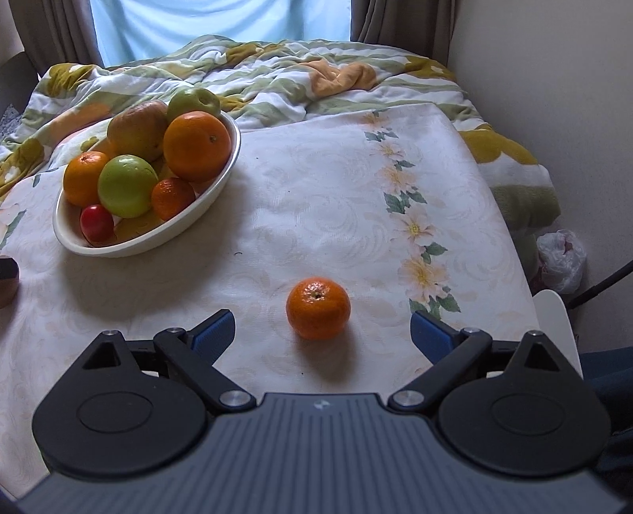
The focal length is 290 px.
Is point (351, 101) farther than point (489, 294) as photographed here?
Yes

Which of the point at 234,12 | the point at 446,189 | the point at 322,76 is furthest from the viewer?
the point at 234,12

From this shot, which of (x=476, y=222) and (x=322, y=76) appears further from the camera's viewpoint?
(x=322, y=76)

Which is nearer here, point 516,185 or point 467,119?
point 516,185

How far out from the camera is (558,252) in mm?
519

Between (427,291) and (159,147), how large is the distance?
26.7cm

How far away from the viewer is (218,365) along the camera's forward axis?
6.30 inches

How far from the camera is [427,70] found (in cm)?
82.1

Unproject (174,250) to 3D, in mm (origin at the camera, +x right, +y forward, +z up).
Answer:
(-111, 206, -6)

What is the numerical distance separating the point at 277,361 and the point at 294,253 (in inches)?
3.04

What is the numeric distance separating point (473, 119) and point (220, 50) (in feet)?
2.94

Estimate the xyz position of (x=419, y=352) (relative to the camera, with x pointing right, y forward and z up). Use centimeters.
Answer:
(6.1, 16.6, -6.8)

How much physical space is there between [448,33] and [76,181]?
1354 millimetres

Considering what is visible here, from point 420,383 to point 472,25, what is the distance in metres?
1.23

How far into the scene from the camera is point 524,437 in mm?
37

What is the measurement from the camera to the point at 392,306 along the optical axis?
0.18 metres

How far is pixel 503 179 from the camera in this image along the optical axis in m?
0.41

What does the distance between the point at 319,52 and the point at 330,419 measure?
1087 mm

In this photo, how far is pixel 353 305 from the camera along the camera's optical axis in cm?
18.5

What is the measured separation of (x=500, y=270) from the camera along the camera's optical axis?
19.0 cm

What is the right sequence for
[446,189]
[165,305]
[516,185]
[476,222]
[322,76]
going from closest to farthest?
1. [165,305]
2. [476,222]
3. [446,189]
4. [516,185]
5. [322,76]

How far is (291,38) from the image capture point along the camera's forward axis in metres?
1.17

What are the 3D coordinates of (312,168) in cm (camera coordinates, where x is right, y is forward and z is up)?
(-0.7, 26.0, 6.7)
